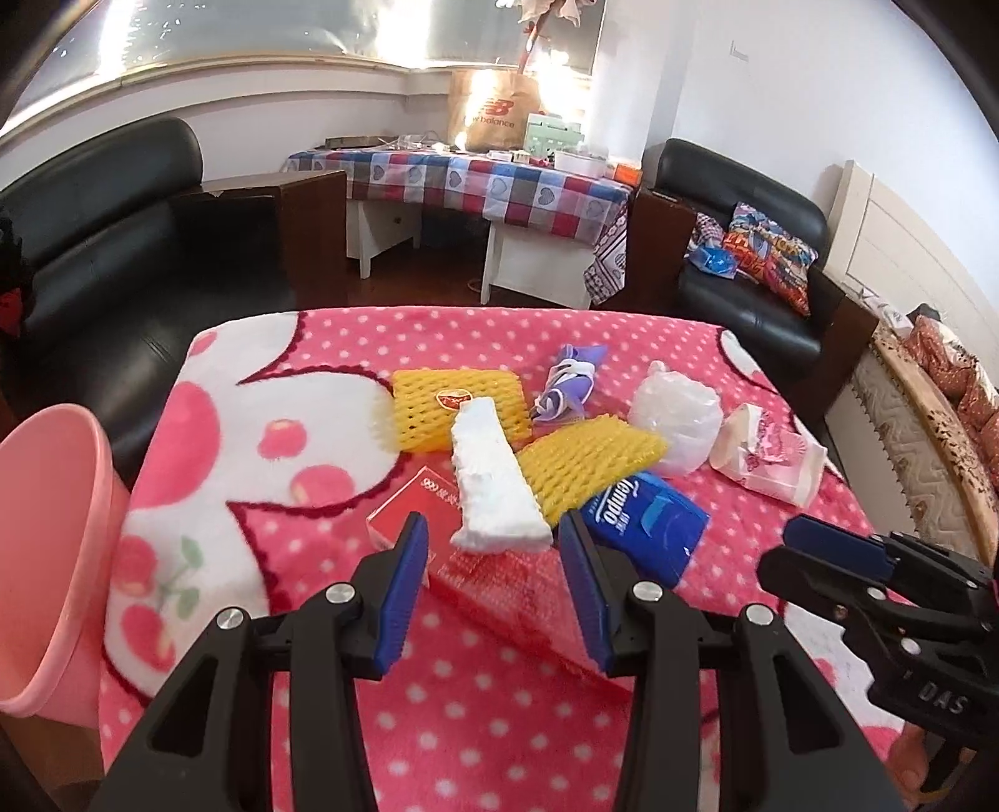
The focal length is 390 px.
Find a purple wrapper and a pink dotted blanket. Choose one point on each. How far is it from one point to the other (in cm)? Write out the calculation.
Purple wrapper: pixel (572, 381), depth ≈ 22.5 cm
Pink dotted blanket: pixel (436, 719), depth ≈ 11.5 cm
Gap in the image plane ≈ 15.5 cm
Depth gap = 22.5 − 11.5 = 11.0 cm
Straight-line distance = √(gap in the image plane² + depth gap²) = √(15.5² + 11.0²) = 19.0 cm
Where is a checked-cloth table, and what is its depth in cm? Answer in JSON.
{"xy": [486, 182], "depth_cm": 101.8}
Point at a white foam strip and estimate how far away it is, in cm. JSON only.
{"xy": [492, 481], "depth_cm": 14.3}
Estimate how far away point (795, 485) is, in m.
0.210
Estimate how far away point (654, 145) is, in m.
1.222
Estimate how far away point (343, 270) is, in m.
0.747
